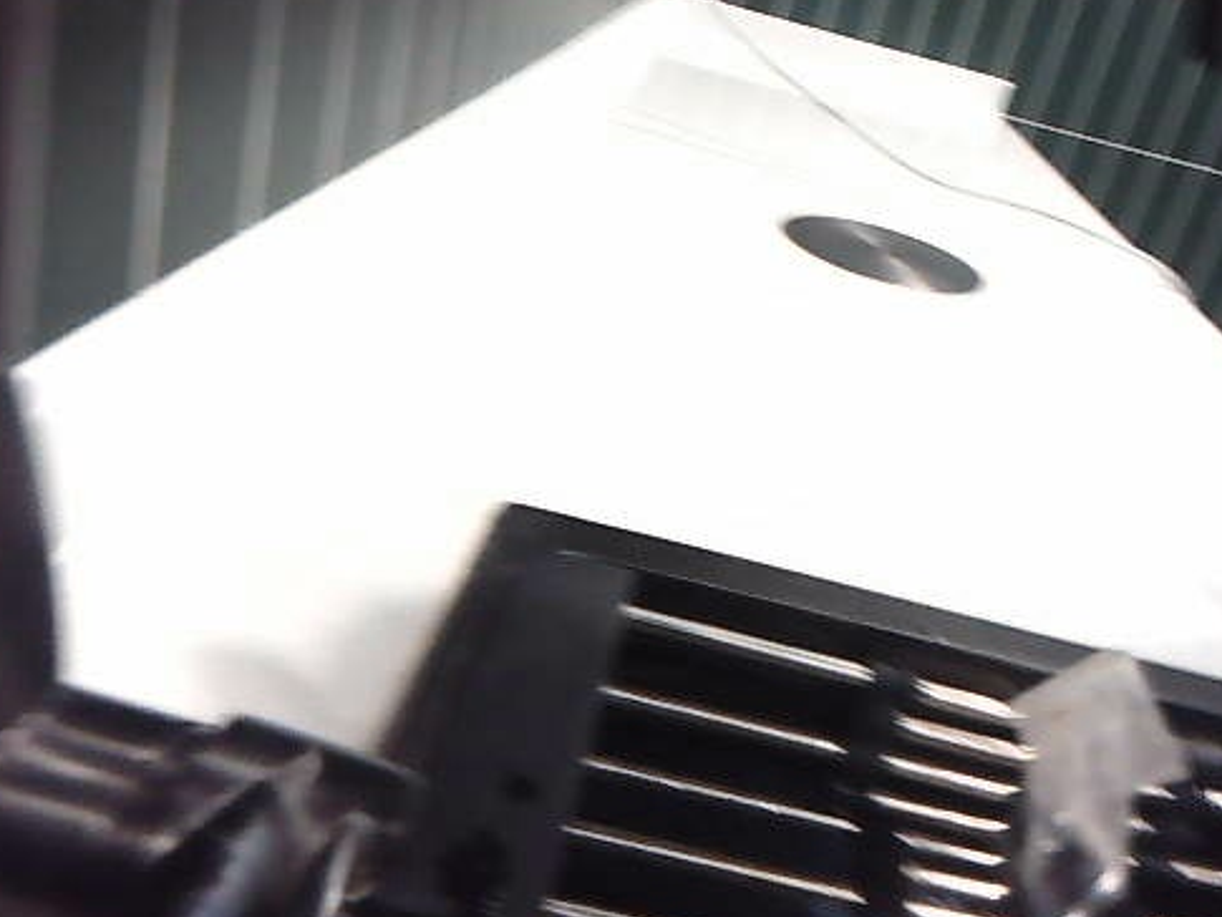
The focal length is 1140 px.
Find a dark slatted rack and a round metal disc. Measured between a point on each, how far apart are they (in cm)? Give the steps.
Dark slatted rack: pixel (782, 777), depth ≈ 39.4 cm
Round metal disc: pixel (860, 248), depth ≈ 88.6 cm
Difference across the image ≈ 24.7 cm
Depth difference = 88.6 - 39.4 = 49.2 cm
Total distance = sqrt(difference across the image^2 + depth difference^2) = sqrt(24.7^2 + 49.2^2) = 55.1 cm
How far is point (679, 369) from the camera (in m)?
0.574
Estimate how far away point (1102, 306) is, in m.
0.909
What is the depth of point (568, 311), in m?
0.609
